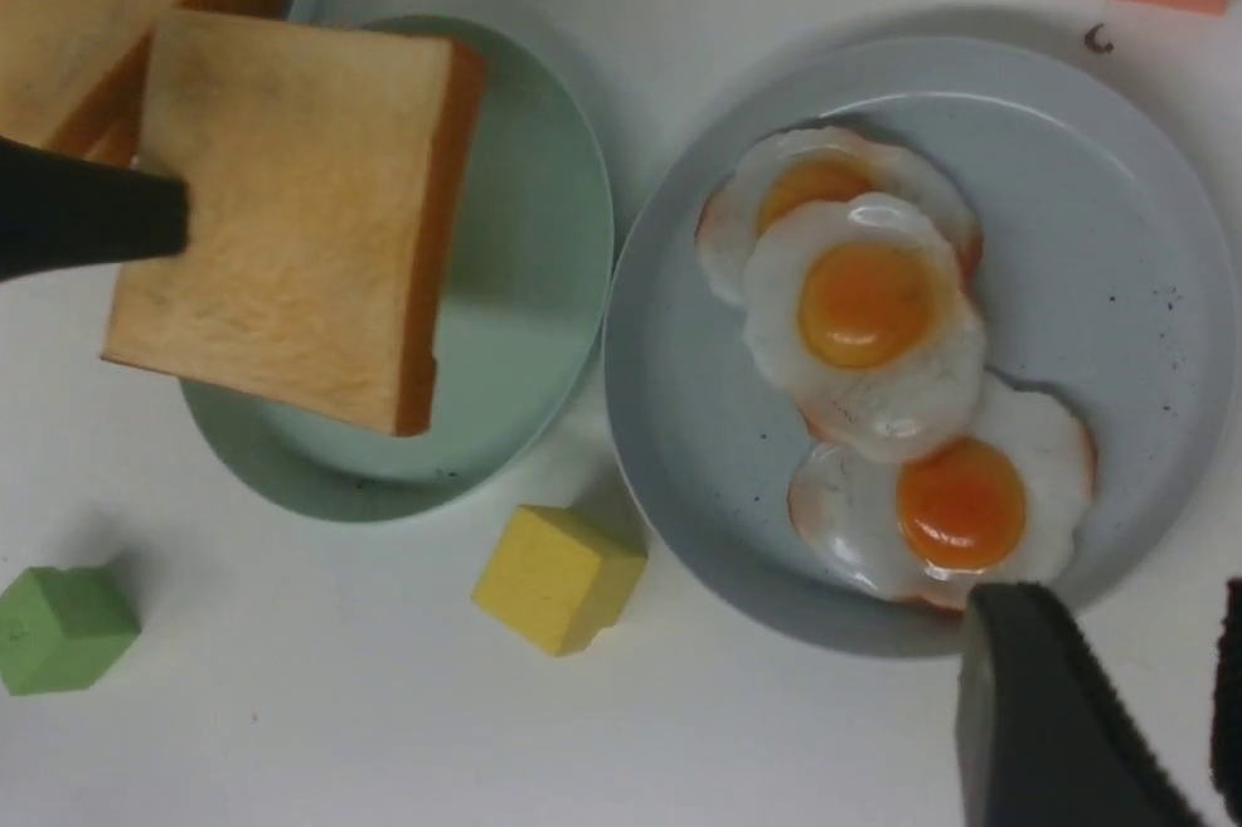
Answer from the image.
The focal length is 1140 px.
Which is closer to where the photo was taken from, the green block near (57, 627) or the yellow cube near (561, 573)?
yellow cube
What's the actual width across the yellow cube near (561, 573)? Answer in inches. Just the number.
1.8
